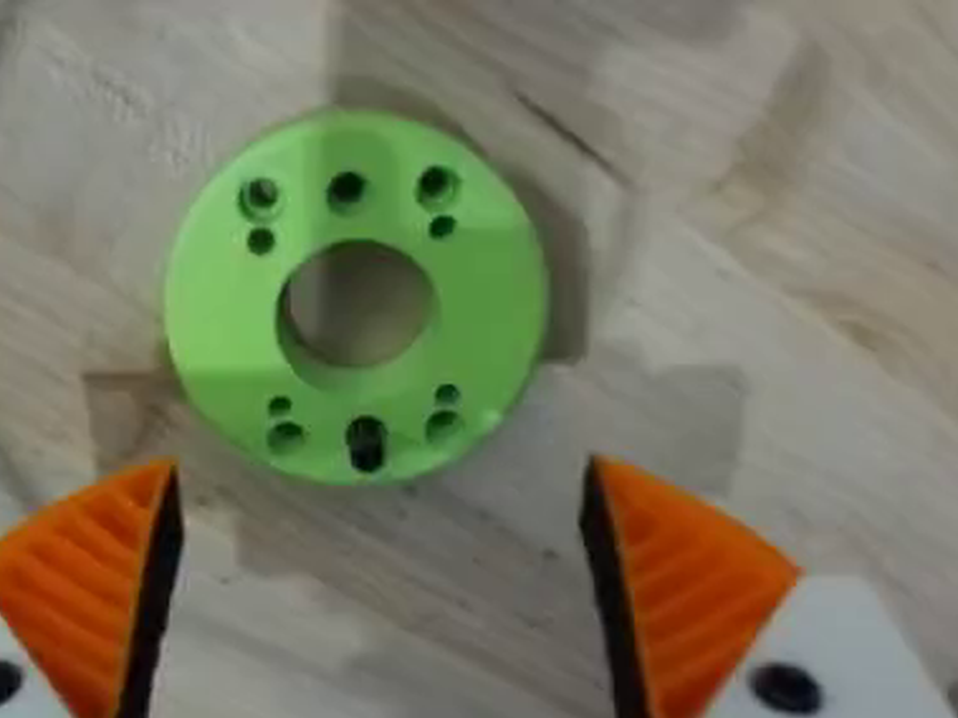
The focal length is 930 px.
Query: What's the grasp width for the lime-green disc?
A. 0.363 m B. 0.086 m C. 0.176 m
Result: B
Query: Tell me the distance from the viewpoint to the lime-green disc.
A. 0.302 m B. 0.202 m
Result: B
